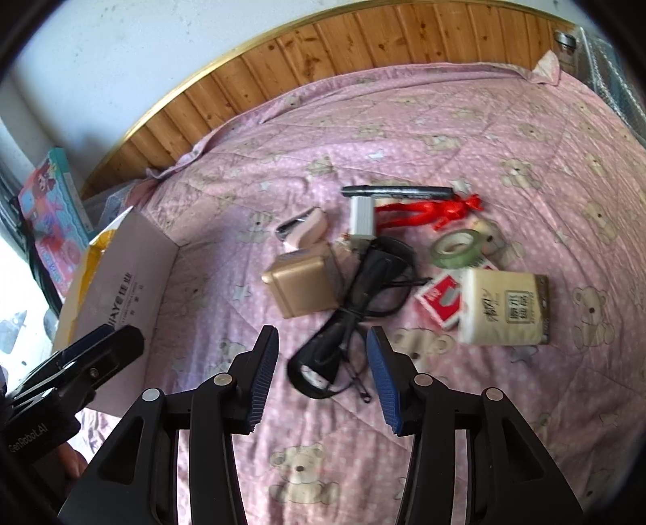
**Question:** Now determine: the open box at pixel (124,291) or the white block at pixel (362,215), which is farther from the camera?
**Answer:** the open box

**Question:** Now determine: the red packet at pixel (442,301) or the black marker at pixel (398,190), which is farther from the camera?
**Answer:** the black marker

**Question:** Now determine: the surface at (373,118) or the gold tin at pixel (303,284), which is farther from the camera?
**Answer:** the surface at (373,118)

**Question:** Now determine: the surface at (401,450) or the green tape roll at pixel (456,244), which is farther from the camera?
**Answer:** the green tape roll at pixel (456,244)

**Question:** Now determine: the pink quilt at pixel (377,464) or the pink strap at pixel (306,230), which is farther from the camera?
**Answer:** the pink strap

